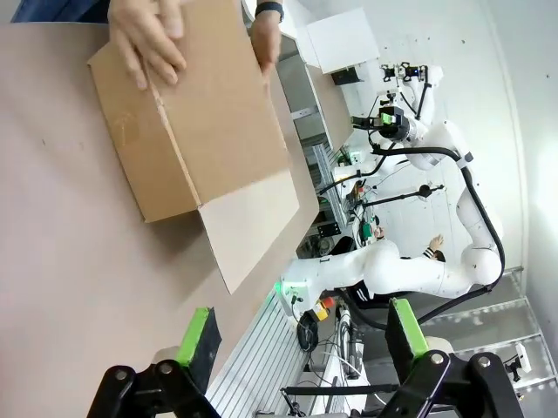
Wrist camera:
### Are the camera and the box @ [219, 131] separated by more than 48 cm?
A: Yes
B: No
B

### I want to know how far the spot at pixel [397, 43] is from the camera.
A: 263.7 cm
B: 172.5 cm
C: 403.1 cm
A

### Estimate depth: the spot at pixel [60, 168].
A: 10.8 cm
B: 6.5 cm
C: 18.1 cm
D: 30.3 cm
D

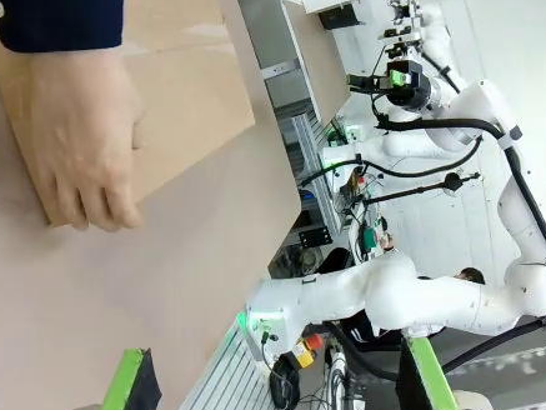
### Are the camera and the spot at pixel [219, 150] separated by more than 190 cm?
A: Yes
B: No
B

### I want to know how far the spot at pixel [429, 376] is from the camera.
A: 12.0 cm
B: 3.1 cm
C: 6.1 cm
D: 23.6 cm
A

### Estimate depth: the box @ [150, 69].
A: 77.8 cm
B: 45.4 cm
B

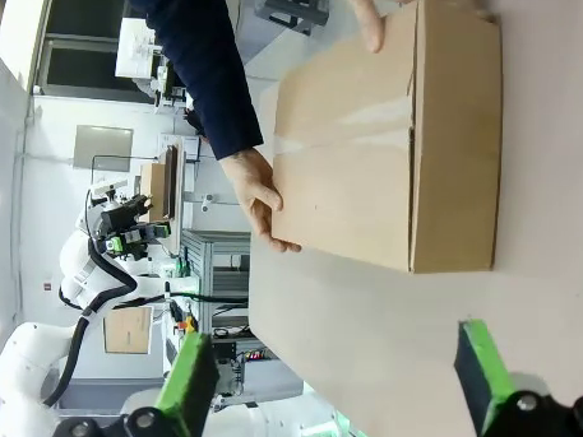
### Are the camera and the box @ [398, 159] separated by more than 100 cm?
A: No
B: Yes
A

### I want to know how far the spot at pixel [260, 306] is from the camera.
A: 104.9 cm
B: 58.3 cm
A

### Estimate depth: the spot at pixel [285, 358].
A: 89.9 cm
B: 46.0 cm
A

